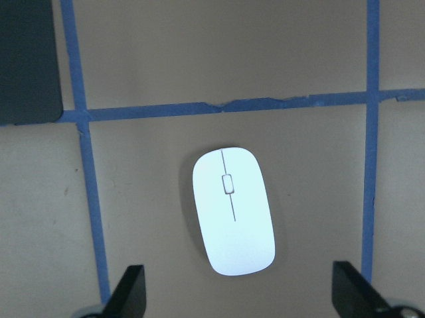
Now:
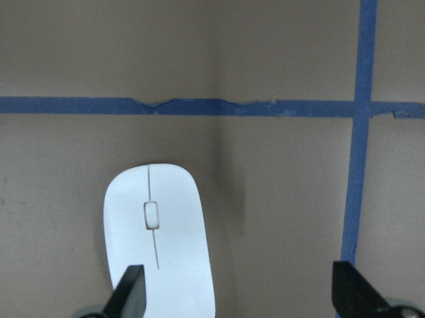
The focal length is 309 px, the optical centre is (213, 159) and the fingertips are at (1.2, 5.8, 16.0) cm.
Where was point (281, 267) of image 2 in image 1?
[319, 218]
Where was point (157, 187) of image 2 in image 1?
[229, 164]
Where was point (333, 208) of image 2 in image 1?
[355, 171]
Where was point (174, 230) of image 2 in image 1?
[244, 193]
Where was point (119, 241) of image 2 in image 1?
[206, 203]
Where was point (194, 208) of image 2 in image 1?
[257, 177]
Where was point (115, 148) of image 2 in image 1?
[195, 139]
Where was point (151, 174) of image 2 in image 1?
[224, 155]
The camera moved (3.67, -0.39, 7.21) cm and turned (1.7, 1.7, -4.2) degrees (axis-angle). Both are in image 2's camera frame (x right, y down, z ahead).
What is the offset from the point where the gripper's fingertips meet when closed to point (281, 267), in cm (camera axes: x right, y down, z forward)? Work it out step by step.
Match in image 1: (319, 218)
Lens distortion: small
Without the rotation = (319, 218) rotated by (-1.7, -1.7, 4.2) degrees = (305, 234)
Disparity in y = 234 - 267 = -33 px
Pixels from centre = 234 - 159 = 75 px
Depth = (focal length · move down - pixels from centre · move ahead) / disparity = (309 · (-0.39) - 75 · 7.21) / (-33) = (-120.51 - 540.75) / (-33) = -661.26 / (-33) = 20.0 cm
Right of the camera = (x - centre x) · depth / focal length = (281 - 213) · 20.0 / 309 = 4.4 cm
Down from the camera = (y - centre y) · depth / focal length = (267 - 159) · 20.0 / 309 = 7.0 cm
Offset = (right, down, depth) - fingertips = (4.4, 7.0, 20.0) - (1.2, 5.8, 16.0) = (3.2, 1.2, 4.0) cm
Between the fingers? no
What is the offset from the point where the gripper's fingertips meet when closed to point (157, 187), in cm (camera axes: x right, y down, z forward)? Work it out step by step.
Match in image 1: (229, 164)
Lens distortion: small
Without the rotation = (229, 164) rotated by (-1.7, -1.7, 4.2) degrees = (219, 174)
Disparity in x = 219 - 157 = 62 px
Pixels from centre = 219 - 213 = 6 px
Depth = (focal length · move right - pixels from centre · move ahead) / disparity = (309 · 3.67 - 6 · 7.21) / 62 = (1134.03 - 43.26) / 62 = 1090.77 / 62 = 17.6 cm
Right of the camera = (x - centre x) · depth / focal length = (157 - 213) · 17.6 / 309 = -3.2 cm
Down from the camera = (y - centre y) · depth / focal length = (187 - 159) · 17.6 / 309 = 1.6 cm
Offset = (right, down, depth) - fingertips = (-3.2, 1.6, 17.6) - (1.2, 5.8, 16.0) = (-4.4, -4.2, 1.6) cm
Between the fingers? no
